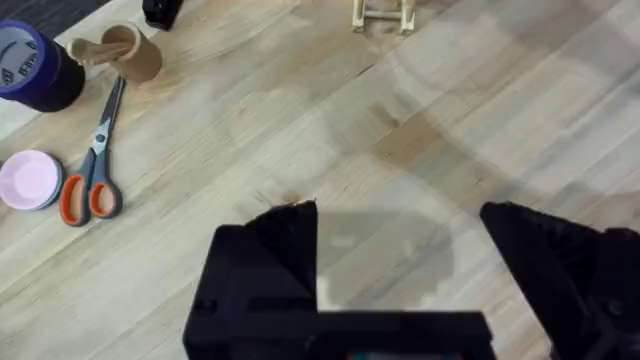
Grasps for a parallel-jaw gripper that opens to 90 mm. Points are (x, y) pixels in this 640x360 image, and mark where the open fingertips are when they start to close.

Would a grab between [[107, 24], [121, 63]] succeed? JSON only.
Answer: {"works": false, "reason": "finger_hits_object"}

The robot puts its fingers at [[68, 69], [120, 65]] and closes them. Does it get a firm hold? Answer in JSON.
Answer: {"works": true}

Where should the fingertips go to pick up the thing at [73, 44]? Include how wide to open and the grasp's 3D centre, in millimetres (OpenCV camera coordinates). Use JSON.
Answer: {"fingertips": [[87, 35], [100, 81]], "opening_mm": 63, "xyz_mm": [-267, -150, 436]}

